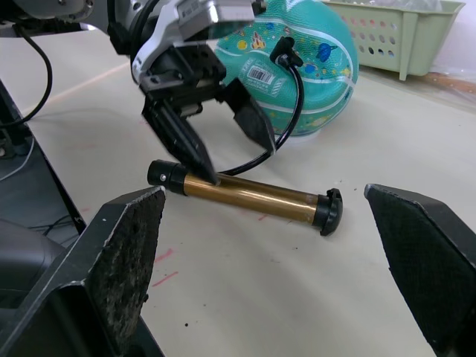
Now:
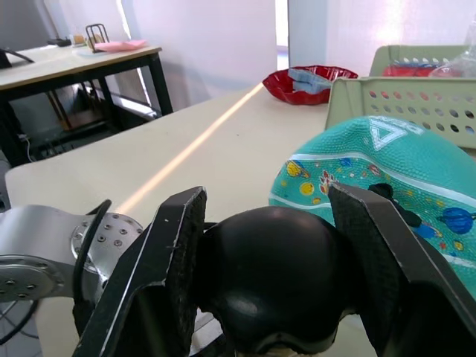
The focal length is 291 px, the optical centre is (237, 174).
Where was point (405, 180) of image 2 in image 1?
[300, 30]
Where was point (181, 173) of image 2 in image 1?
hidden
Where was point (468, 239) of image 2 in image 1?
[327, 63]
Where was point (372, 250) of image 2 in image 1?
on the gripper
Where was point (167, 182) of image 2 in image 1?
hidden
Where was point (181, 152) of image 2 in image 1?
hidden
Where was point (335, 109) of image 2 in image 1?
hidden
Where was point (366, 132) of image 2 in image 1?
[283, 0]
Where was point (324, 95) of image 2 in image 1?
hidden
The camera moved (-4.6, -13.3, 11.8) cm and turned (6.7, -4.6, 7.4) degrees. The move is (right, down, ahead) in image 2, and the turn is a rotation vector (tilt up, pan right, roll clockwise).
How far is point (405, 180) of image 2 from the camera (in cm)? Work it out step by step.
In image 1: (300, 30)
Lens distortion: small
Without the rotation = (300, 30) rotated by (-6.7, 4.6, -7.4) degrees = (305, 60)
Disparity in y = 60 - 180 = -120 px
Pixels from centre = 60 - 174 = -114 px
Depth = (focal length × move down - pixels from centre × move ahead) / disparity = (291 × (-13.3) - (-114) × 11.8) / (-120) = (-3870.3 - (-1345.2)) / (-120) = -2525.1 / (-120) = 21.0 cm
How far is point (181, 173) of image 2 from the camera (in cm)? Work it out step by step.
In image 1: hidden, so can't triangulate
Depth ≈ 50.5 cm
